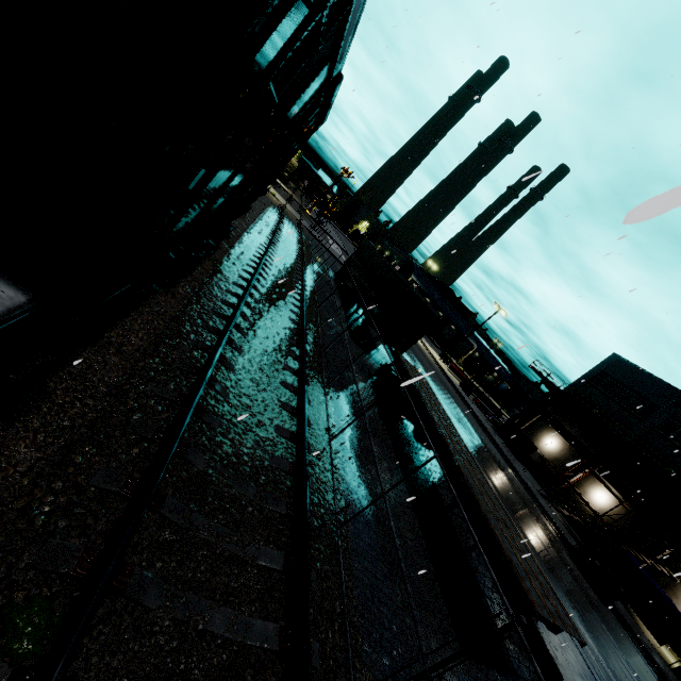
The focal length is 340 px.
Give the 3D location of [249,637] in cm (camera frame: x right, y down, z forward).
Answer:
(-88, 289, 331)

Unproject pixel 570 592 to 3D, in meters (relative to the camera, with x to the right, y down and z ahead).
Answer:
(9.63, 10.52, 14.23)

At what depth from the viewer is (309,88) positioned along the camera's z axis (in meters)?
4.79

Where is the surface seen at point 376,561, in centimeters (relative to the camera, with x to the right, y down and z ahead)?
(61, 379, 584)

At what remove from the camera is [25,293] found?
2264mm

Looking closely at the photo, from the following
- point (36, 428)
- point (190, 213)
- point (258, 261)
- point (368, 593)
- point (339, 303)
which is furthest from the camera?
point (339, 303)

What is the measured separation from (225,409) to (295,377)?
288 centimetres

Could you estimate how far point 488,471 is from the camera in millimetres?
19016

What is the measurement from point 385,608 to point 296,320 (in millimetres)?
7976

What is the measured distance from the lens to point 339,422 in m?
8.57

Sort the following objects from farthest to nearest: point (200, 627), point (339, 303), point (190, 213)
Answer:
point (339, 303)
point (190, 213)
point (200, 627)

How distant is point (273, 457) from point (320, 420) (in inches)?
88.5

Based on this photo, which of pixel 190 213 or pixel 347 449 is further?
pixel 347 449

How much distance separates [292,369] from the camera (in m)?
8.24

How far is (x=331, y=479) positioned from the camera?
20.9 ft

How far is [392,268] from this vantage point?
1989 centimetres

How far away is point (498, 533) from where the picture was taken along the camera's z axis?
295 inches

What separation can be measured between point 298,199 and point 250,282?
54026 mm

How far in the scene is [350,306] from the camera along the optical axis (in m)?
24.3

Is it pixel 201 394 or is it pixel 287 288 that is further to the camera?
pixel 287 288

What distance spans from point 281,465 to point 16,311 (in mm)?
4109

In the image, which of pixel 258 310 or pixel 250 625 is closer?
pixel 250 625

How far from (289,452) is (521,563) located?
5.63 metres
